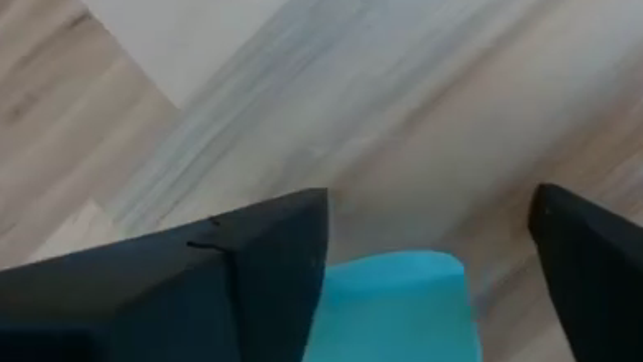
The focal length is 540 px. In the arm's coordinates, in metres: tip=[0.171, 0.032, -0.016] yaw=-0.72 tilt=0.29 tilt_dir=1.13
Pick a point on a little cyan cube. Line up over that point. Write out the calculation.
Little cyan cube: at (395, 324)
Where the gripper would land: (432, 210)
Offset right in the picture ≈ -0.008 m
Offset up in the picture ≈ -0.023 m
Picture right, in the arm's axes = (cos(yaw), sin(yaw)) = (cos(-0.72), sin(-0.72)) = (0.752, -0.659)
Picture up, in the arm's axes = (-sin(yaw), cos(yaw)) = (0.659, 0.752)
Move = offset right × picture right + offset up × picture up = -0.008 × (0.752, -0.659) + (-0.023) × (0.659, 0.752) = (-0.021, -0.012) m
Goal = tip + move = (0.171, 0.032) + (-0.021, -0.012) = (0.150, 0.020) m
Length of the move = √((-0.021)² + (-0.012)²) = 0.024 m
Already lined up (within 0.02 m)? 0.024 ≥ 0.02, so no
